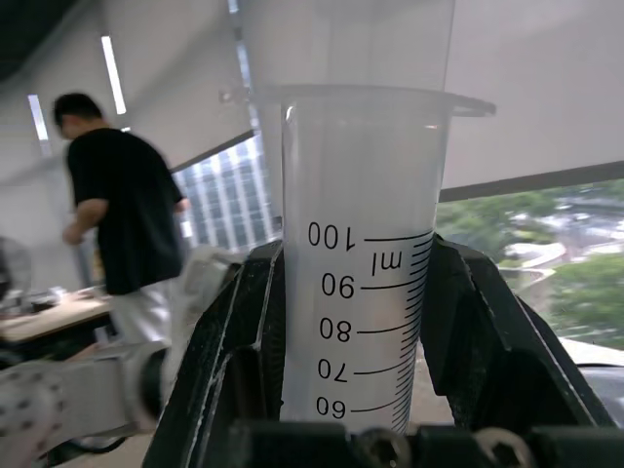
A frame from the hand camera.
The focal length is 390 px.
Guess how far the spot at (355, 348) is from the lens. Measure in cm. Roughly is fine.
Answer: 8 cm
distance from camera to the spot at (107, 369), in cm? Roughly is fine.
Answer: 27 cm
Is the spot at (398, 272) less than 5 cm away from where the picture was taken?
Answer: no
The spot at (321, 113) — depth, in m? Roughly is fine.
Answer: 0.07 m
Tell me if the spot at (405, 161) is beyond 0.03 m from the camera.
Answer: yes
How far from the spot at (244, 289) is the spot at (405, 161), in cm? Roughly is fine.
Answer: 4 cm
